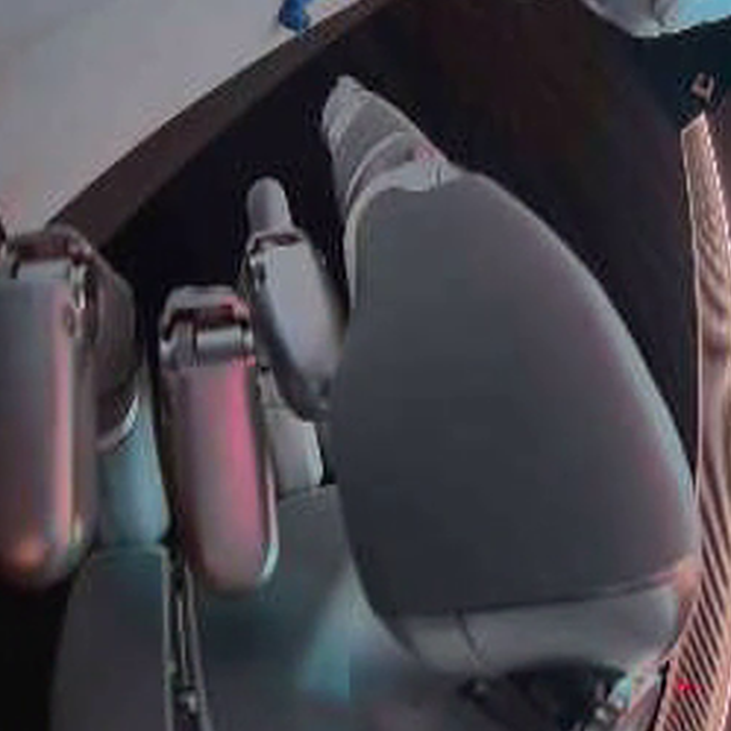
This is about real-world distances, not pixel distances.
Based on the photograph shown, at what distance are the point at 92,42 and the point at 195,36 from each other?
0.080 meters

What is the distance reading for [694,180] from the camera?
169.9cm

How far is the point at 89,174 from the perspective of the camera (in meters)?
0.187

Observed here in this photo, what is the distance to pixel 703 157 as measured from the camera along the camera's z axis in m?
1.713

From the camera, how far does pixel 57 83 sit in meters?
0.118

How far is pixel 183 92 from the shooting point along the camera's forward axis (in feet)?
0.704

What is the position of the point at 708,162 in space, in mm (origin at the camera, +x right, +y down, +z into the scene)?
(2061, -844, 1662)

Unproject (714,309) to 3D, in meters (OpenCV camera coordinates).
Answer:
(1.510, -0.103, 1.308)

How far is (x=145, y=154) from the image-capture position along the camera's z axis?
0.242 metres

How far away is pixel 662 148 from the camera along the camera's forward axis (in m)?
1.649

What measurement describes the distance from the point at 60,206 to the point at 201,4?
123 mm

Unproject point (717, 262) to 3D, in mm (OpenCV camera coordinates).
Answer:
(1656, -287, 1382)

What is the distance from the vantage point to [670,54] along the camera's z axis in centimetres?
170.5

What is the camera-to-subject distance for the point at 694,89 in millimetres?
1769
